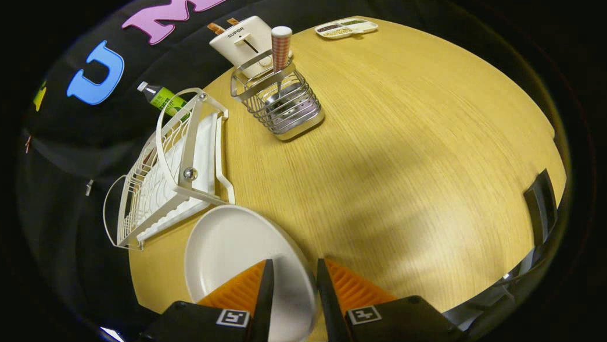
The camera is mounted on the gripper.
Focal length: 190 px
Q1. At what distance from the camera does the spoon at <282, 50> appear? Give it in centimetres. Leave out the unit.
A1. 11.7

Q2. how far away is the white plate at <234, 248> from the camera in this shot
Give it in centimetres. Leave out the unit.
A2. 18.7

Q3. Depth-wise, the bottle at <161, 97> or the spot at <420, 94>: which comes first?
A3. spot at <420, 94>

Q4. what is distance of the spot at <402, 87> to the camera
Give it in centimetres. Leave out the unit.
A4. 20.6

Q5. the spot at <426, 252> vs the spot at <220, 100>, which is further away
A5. spot at <220, 100>

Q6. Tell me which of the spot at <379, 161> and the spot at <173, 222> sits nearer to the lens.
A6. spot at <379, 161>

